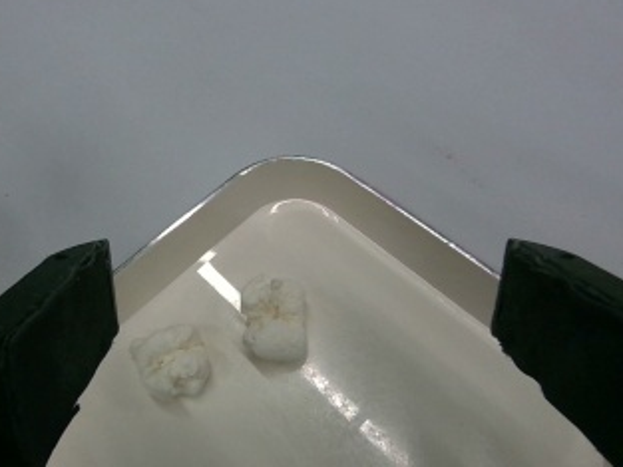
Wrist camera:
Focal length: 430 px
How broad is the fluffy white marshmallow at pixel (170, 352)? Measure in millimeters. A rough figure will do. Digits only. 20
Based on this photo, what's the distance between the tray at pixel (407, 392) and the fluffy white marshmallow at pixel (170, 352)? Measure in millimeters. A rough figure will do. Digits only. 74
